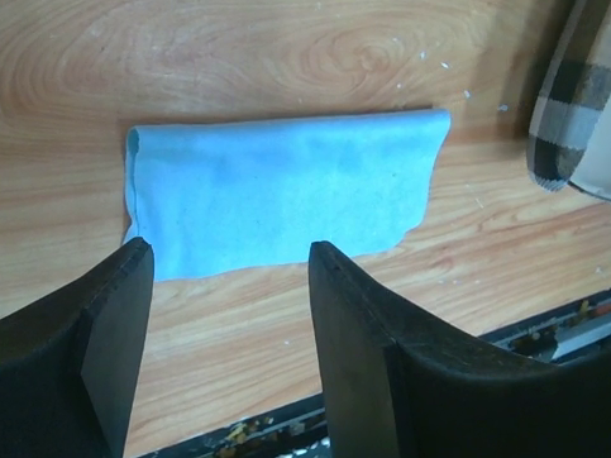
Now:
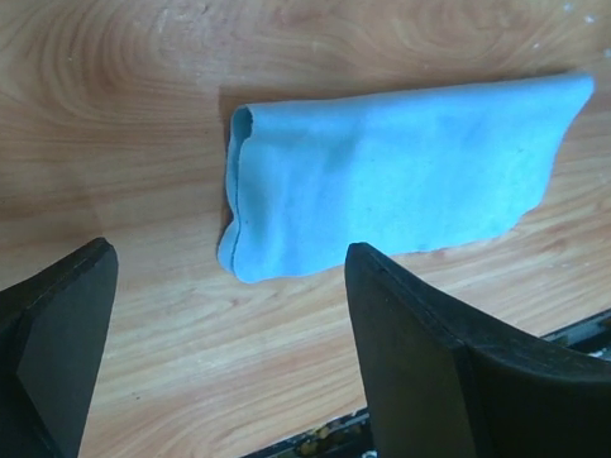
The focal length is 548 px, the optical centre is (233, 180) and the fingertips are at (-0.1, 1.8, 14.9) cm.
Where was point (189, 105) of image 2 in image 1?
[90, 126]
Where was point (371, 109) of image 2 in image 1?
[250, 134]
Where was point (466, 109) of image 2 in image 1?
[338, 137]
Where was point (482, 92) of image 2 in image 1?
[351, 123]
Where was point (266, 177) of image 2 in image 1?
[159, 189]
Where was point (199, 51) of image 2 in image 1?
[97, 82]
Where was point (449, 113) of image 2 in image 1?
[323, 139]
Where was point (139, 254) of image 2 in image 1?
[51, 252]
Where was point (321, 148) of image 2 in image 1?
[208, 166]
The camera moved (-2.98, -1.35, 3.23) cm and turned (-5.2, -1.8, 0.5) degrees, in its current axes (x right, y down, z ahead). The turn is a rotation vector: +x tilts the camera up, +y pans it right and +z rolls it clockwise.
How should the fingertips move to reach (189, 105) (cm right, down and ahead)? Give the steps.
In image 1: (90, 126)
Lens distortion: small
Corrected for the turn = (90, 126) rotated by (5.2, 1.8, -0.5) degrees = (106, 77)
Disparity in x = 106 − 189 = -83 px
Pixels from centre = 106 − 233 = -127 px
Depth = (focal length × move right − pixels from centre × move ahead) / disparity = (548 × (-2.98) − (-127) × 3.23) / (-83) = (-1633.04 − (-410.21)) / (-83) = -1222.83 / (-83) = 14.7 cm
Right of the camera = (x − centre x) × depth / focal length = (189 − 233) × 14.7 / 548 = -1.2 cm
Down from the camera = (y − centre y) × depth / focal length = (105 − 180) × 14.7 / 548 = -2.0 cm
From the fingertips = (right, down, depth) − fingertips = (-1.2, -2.0, 14.7) − (-0.1, 1.8, 14.9) = (-1.1, -3.8, -0.2) cm
Is that point where the fingertips would close? no
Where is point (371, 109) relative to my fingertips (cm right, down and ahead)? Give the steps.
In image 1: (250, 134)
Lens distortion: small
Corrected for the turn = (250, 134) rotated by (5.2, 1.8, -0.5) degrees = (267, 83)
Disparity in x = 267 − 371 = -104 px
Pixels from centre = 267 − 233 = 34 px
Depth = (focal length × move right − pixels from centre × move ahead) / disparity = (548 × (-2.98) − 34 × 3.23) / (-104) = (-1633.04 − 109.82) / (-104) = -1742.86 / (-104) = 16.8 cm
Right of the camera = (x − centre x) × depth / focal length = (371 − 233) × 16.8 / 548 = 4.2 cm
Down from the camera = (y − centre y) × depth / focal length = (109 − 180) × 16.8 / 548 = -2.2 cm
From the fingertips = (right, down, depth) − fingertips = (4.2, -2.2, 16.8) − (-0.1, 1.8, 14.9) = (4.3, -4.0, 1.9) cm
Is that point where the fingertips would close? no
